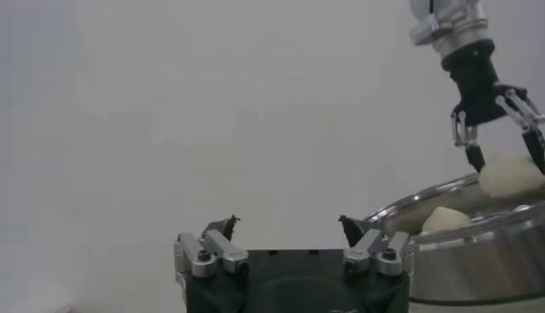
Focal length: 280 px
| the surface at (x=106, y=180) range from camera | 69 cm |
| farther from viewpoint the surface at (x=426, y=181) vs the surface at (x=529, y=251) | the surface at (x=426, y=181) |
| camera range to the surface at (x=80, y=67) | 70 cm |
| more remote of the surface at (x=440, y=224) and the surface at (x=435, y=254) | the surface at (x=440, y=224) |
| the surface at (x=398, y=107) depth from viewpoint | 68 cm |
